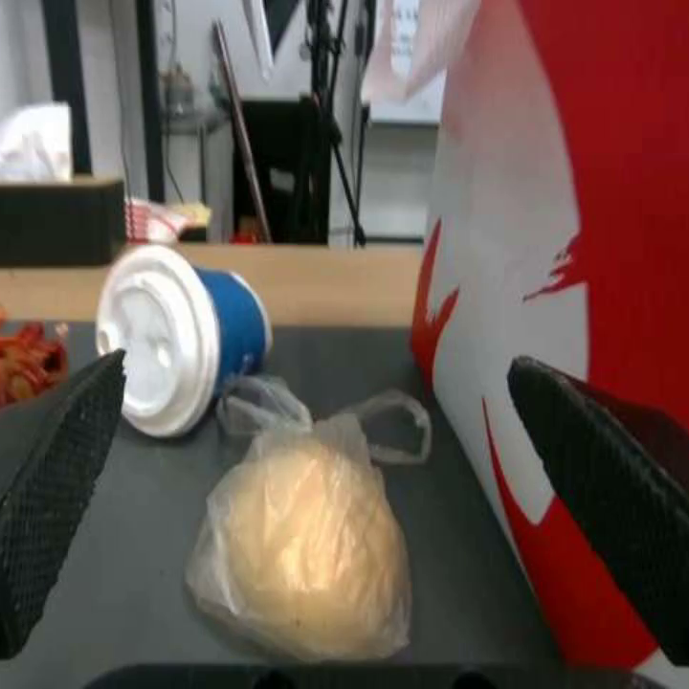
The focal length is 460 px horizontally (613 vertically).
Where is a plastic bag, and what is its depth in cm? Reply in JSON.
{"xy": [302, 545], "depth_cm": 17.4}
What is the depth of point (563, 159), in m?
0.156
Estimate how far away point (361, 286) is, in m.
0.532
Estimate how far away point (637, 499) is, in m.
0.081
